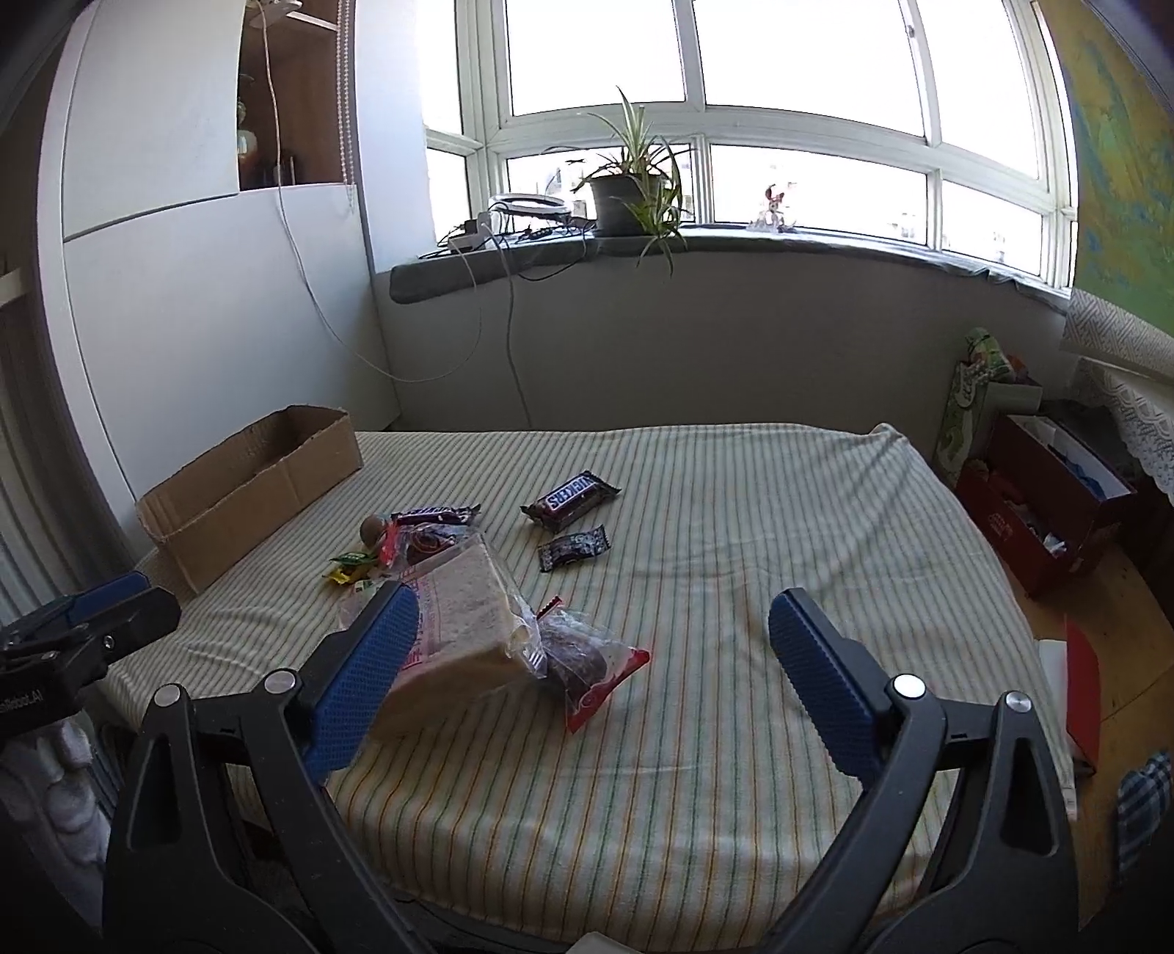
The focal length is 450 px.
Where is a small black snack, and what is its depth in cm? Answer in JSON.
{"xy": [585, 544], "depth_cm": 31.7}
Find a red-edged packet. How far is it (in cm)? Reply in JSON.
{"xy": [588, 664], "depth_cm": 19.9}
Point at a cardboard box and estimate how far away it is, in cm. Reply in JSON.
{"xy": [238, 492], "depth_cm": 31.5}
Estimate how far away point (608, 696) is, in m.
0.21
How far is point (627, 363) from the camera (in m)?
0.79
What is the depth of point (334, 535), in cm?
36.0
